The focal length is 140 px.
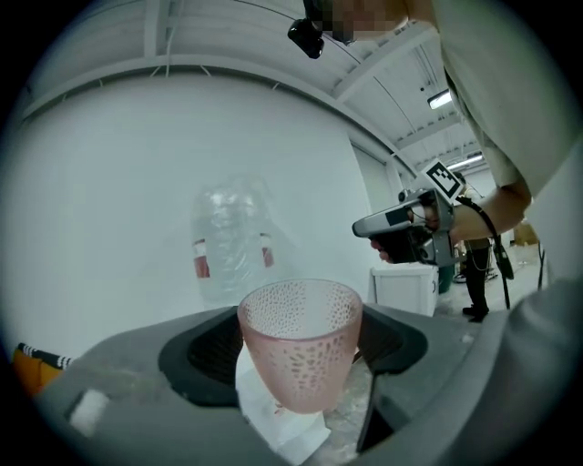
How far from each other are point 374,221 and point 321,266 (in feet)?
2.34

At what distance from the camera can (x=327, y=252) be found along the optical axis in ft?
2.97

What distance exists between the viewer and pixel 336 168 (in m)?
1.15

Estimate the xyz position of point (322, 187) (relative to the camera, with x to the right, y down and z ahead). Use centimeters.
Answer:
(22.3, -35.2, 99.6)

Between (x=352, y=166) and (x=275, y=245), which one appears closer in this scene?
(x=275, y=245)

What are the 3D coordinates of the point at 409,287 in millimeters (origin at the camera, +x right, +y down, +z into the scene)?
(949, 430, 876)

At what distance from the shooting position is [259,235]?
1.232ft

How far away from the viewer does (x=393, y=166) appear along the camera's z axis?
217.2cm

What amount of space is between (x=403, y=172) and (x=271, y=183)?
3505 millimetres

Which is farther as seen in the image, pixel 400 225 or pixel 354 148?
pixel 354 148

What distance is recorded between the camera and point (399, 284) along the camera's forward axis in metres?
0.95

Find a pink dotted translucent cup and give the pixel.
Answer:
(300,342)

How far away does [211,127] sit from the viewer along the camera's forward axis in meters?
0.67

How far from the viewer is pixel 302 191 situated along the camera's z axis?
90.2 centimetres

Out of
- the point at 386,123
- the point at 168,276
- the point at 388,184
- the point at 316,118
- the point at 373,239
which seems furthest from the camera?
the point at 388,184

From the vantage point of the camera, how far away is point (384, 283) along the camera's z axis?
1049mm

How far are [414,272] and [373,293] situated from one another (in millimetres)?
409

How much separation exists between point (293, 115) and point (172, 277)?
1510 millimetres

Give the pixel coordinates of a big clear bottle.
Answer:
(230,238)
